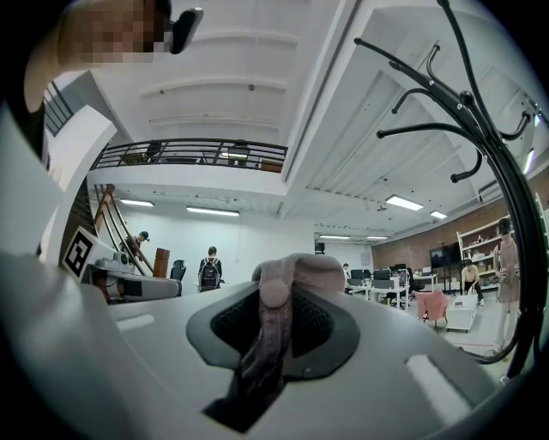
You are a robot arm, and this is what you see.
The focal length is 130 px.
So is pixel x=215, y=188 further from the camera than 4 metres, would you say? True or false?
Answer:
false
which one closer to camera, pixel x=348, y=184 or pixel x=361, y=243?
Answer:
It looks like pixel x=348, y=184 is nearer.
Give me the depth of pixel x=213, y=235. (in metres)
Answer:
Depth: 3.03 metres.
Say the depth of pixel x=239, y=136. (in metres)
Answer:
Maybe 4.28 metres.
